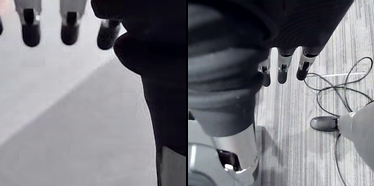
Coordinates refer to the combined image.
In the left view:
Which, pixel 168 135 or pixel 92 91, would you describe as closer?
pixel 168 135

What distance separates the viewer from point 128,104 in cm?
116.1

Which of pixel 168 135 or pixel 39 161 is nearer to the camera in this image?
pixel 168 135

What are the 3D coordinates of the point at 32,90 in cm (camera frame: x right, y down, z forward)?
(-34.1, -1.1, 135.5)

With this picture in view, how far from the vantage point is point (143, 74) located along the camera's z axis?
0.236 feet

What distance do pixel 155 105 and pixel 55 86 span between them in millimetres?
1355

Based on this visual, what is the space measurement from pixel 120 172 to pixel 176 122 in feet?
3.035

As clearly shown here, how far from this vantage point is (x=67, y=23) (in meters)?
0.154

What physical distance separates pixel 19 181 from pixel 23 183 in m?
0.025

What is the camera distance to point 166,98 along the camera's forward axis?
0.073 m

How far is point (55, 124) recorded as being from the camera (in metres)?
1.281

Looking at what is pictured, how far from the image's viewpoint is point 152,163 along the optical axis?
93.0 cm

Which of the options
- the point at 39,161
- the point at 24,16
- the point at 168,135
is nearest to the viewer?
the point at 168,135

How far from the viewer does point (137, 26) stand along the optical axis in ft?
0.210

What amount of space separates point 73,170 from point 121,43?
1035 millimetres

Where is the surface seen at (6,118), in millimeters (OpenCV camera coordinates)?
(-498, 148, 1353)

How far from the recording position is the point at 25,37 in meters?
0.178

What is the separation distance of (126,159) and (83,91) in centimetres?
49.1

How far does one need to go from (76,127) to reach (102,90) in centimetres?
24.4

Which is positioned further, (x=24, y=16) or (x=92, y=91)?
(x=92, y=91)

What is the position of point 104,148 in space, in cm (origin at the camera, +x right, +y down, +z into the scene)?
(4.5, 23.2, 105.7)

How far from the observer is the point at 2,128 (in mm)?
1370

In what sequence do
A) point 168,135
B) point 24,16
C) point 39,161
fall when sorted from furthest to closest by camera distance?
point 39,161 > point 24,16 > point 168,135
